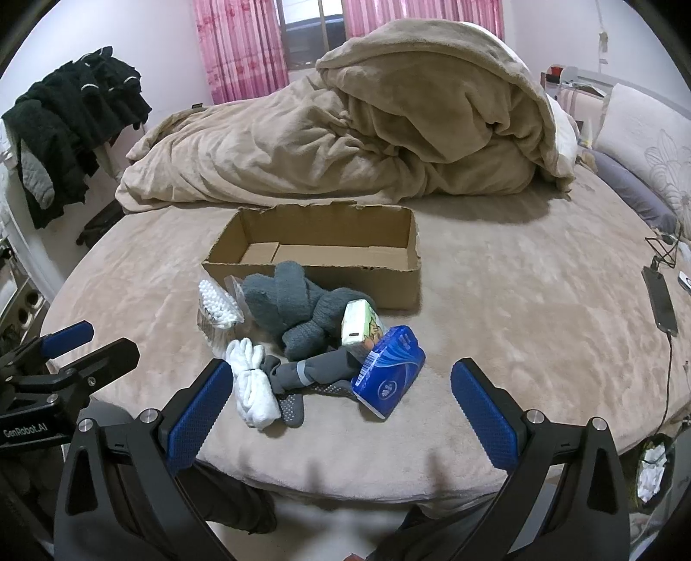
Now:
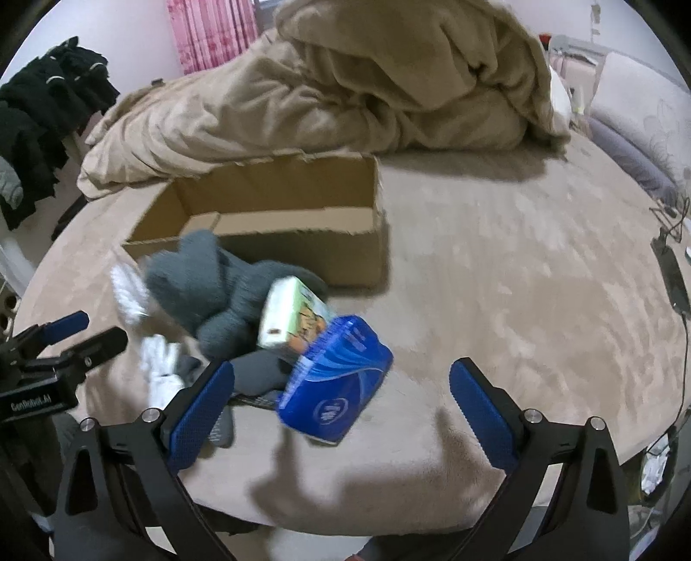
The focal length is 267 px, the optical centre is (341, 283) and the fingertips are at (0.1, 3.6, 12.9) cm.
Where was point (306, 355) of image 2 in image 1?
[374, 350]
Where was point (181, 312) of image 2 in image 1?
[272, 321]
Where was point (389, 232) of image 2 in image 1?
[421, 269]
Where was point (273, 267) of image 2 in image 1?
[347, 292]
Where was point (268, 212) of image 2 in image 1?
[322, 246]
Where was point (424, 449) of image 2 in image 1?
[445, 423]
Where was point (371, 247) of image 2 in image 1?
[412, 280]
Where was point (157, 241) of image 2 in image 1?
[241, 264]
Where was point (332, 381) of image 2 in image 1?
[390, 368]
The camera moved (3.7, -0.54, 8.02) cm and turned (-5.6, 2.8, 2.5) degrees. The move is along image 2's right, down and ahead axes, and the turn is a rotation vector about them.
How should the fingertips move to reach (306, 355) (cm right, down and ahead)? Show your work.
In image 1: (374, 350)
Lens distortion: small
Corrected for the turn = (374, 350) rotated by (5.6, -2.8, -2.5) degrees = (363, 321)
Disparity in x = 363 - 306 = 57 px
Pixels from centre = 363 - 341 = 22 px
Depth = (focal length * move right - pixels from centre * move ahead) / disparity = (267 * 3.7 - 22 * 8.02) / 57 = (987.9 - 176.44) / 57 = 811.46 / 57 = 14.2 cm
Right of the camera: about -2.0 cm
Down from the camera: about 4.0 cm
From the fingertips = (right, down, depth) - fingertips = (-2.0, 4.0, 14.2) - (0.1, 3.6, 12.9) = (-2.1, 0.4, 1.3) cm
Between the fingers? maybe
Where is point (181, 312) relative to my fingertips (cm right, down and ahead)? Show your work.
In image 1: (272, 321)
Lens distortion: too large to triangulate
Estimated depth: about 16.5 cm
Right of the camera: about -11.4 cm
Down from the camera: about 2.1 cm
From the fingertips = (right, down, depth) - fingertips = (-11.4, 2.1, 16.5) - (0.1, 3.6, 12.9) = (-11.5, -1.5, 3.6) cm
Between the fingers? no
